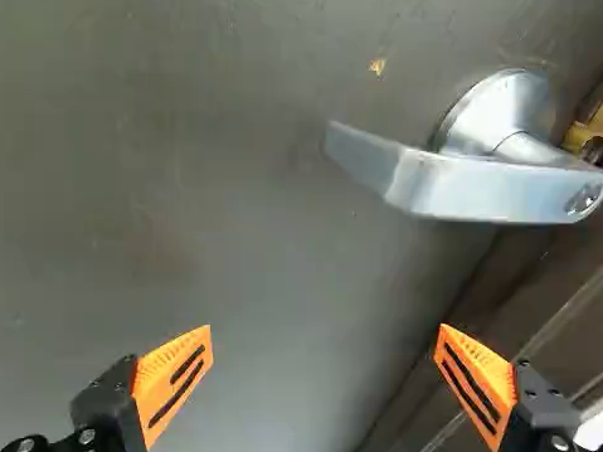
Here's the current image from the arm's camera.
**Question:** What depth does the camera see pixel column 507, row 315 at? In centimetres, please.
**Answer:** 22.7 cm

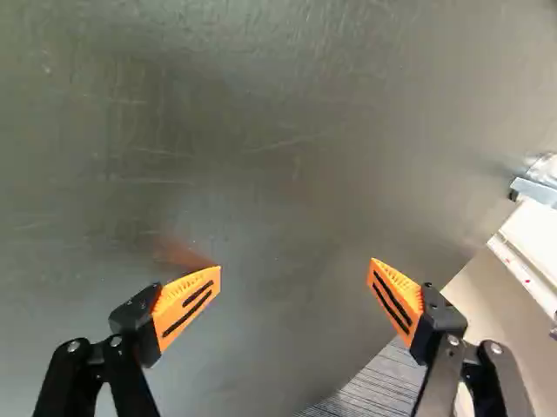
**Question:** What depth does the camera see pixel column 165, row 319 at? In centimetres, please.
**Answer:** 12.1 cm

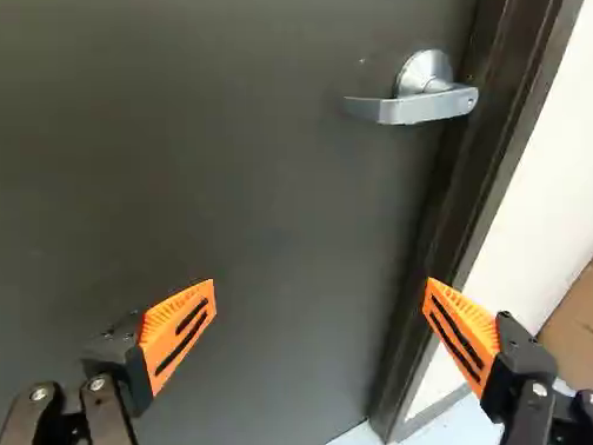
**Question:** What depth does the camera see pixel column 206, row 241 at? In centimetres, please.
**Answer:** 33.0 cm

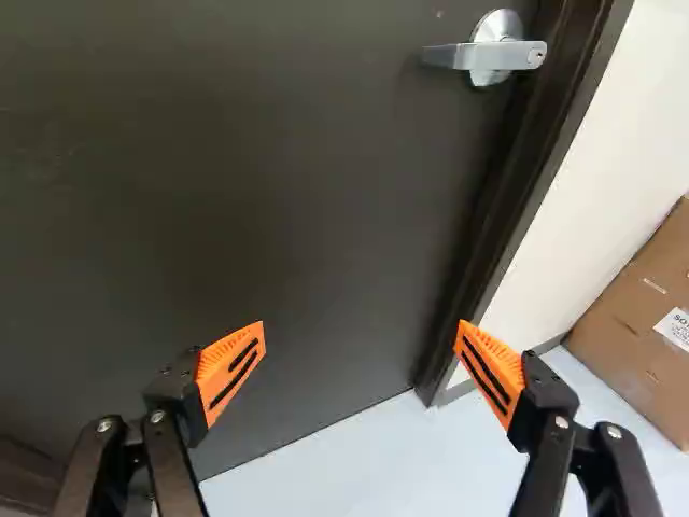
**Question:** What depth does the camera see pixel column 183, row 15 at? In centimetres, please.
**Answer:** 21.3 cm

